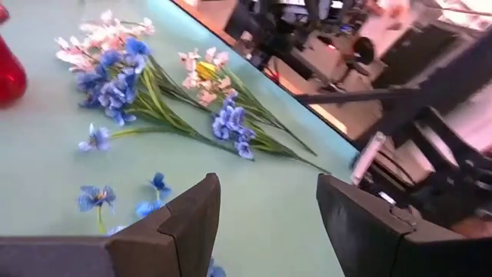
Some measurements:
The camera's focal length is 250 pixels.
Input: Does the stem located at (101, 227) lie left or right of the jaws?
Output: The answer is left.
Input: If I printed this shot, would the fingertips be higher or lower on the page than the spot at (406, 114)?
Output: The fingertips are lower in the shot.
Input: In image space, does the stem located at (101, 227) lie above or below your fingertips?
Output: In the picture, the stem located at (101, 227) is below the fingertips.
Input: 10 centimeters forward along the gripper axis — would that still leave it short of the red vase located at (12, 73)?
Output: Yes.
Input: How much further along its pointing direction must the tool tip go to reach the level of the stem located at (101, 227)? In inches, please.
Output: 4.2 inches.
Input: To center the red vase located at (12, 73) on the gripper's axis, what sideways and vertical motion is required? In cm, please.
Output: It's 26.2 centimeters to the left and 3.3 centimeters up in the gripper's frame.
